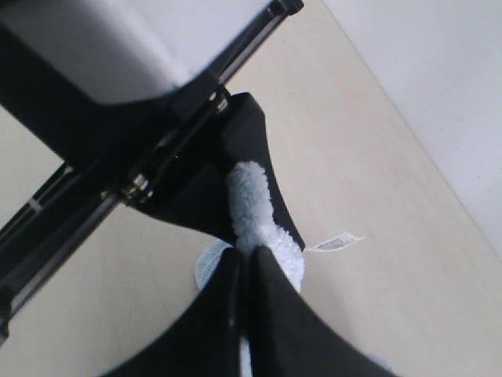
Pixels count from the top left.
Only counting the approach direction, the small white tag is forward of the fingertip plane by 31.1 centimeters.
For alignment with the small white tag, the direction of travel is right.
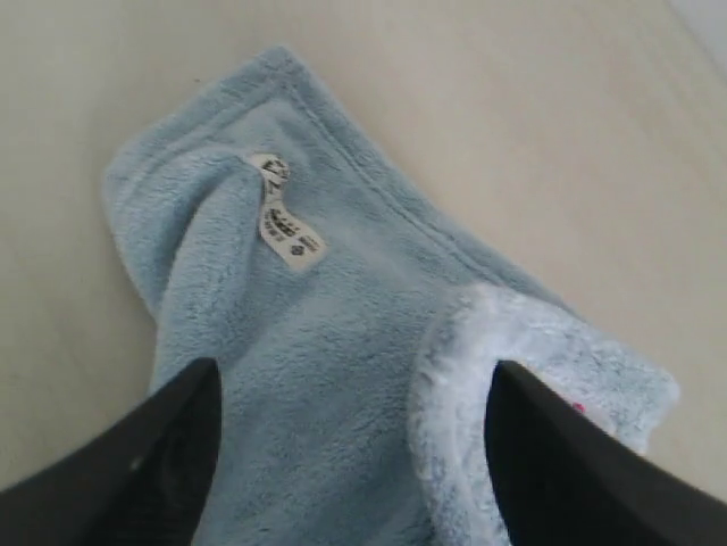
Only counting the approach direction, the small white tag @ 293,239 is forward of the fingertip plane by 13.0 centimeters.
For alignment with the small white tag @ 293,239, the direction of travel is left.
